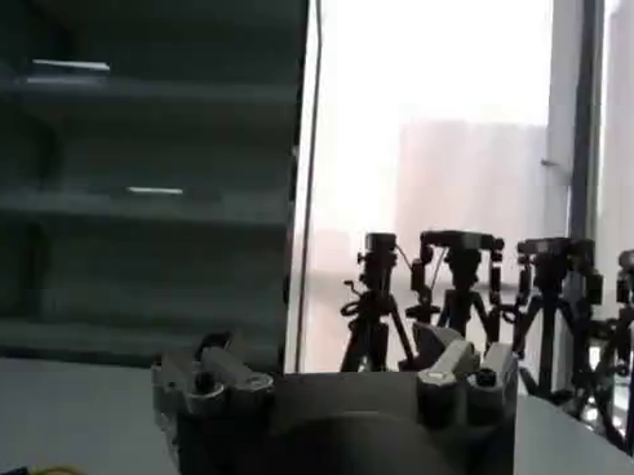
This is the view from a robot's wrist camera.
How far from the camera would you say point x=338, y=360 is?

around 5.0 feet

I want to know how far point x=18, y=189 is from the camera.

around 4.5 feet

Of point x=603, y=94 and point x=633, y=263, which lies nearer to the camera?

point x=633, y=263

If you stretched a string from point x=18, y=189 straight to point x=304, y=341, how long would it be?

around 3.5 feet

Estimate the distance between the camera and point x=608, y=311.

around 5.2 feet

